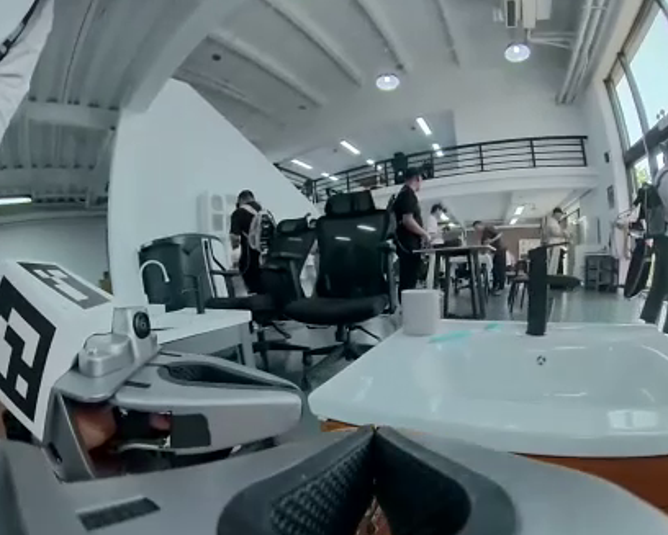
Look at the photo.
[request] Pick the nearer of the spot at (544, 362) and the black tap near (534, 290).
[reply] The spot at (544, 362)
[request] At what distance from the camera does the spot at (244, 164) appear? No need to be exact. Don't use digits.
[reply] Four hundred thirty-six centimetres
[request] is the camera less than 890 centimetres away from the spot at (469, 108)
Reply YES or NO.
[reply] YES
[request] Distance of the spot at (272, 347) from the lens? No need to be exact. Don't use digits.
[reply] One hundred seventy-two centimetres
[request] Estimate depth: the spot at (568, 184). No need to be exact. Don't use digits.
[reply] Four hundred sixteen centimetres
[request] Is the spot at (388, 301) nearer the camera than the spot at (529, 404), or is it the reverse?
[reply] The spot at (529, 404)
